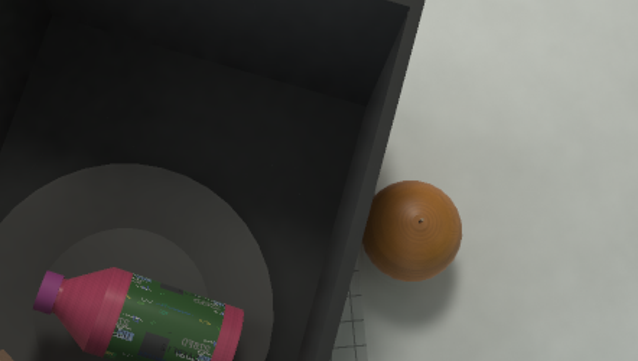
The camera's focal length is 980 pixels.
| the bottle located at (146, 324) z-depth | 0.711m |
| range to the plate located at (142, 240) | 0.806m |
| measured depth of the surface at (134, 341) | 0.711m |
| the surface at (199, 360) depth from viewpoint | 0.719m |
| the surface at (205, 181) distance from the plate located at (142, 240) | 0.072m |
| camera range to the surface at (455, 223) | 0.773m |
